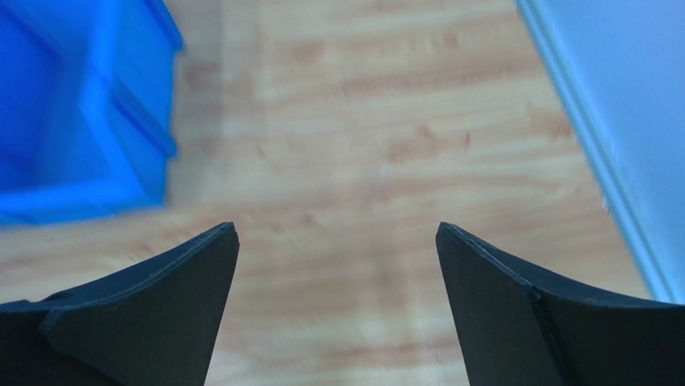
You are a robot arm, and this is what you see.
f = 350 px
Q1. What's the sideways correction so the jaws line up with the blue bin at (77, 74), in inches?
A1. 10.6 inches left, approximately.

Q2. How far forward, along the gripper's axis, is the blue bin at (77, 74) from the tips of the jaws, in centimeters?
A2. 23.7 centimeters.

